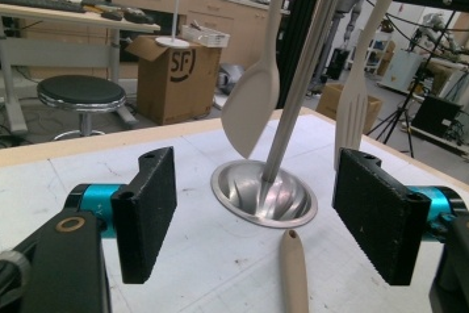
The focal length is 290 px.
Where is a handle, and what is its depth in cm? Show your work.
Position in the image: (293, 262)
Edge pixels: (282, 272), (305, 270)
Apparent size = √((305 − 282)² + (272 − 270)²) = 23 px
Real size ≈ 2.2 cm
Distance from the camera = focal length × real size / apparent size = 290 × 2.2 / 23 = 27.7 cm
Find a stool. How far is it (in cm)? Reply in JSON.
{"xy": [88, 95], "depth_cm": 107.9}
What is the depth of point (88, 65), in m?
1.82
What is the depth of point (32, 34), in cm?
180.7
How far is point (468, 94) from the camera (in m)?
2.73
